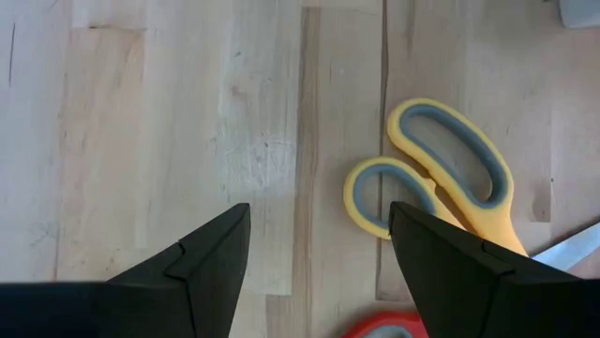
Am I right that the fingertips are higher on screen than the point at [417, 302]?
yes
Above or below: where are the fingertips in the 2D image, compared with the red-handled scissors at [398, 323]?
above
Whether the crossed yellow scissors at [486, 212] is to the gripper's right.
yes
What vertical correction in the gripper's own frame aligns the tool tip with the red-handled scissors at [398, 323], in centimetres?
6.7 cm down
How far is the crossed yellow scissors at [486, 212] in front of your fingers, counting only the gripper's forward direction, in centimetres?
approximately 3.4 cm
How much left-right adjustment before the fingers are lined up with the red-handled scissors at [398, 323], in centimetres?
3.9 cm right
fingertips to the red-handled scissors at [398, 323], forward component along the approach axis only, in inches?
approximately 0.7 in
